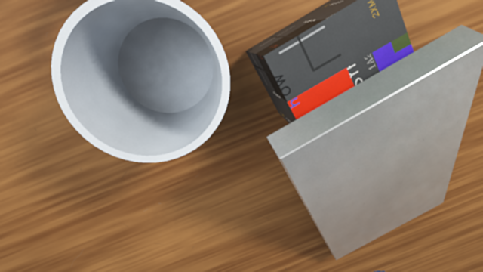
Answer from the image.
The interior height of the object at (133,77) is 7.4 centimeters.
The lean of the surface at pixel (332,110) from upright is 27°.
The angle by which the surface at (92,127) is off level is 89°.
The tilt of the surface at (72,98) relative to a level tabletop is 89°.
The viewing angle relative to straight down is 19°.
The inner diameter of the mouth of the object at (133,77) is 6.6 centimeters.
